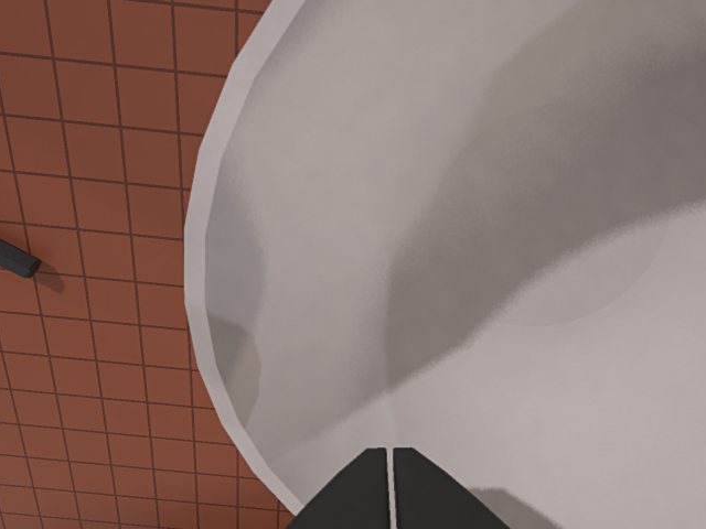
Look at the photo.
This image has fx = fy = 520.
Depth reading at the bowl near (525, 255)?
The bowl near (525, 255) sits 11.9 centimeters from the camera.
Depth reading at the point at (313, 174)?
The point at (313, 174) sits 9.5 centimeters from the camera.
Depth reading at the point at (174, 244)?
The point at (174, 244) sits 12.6 centimeters from the camera.
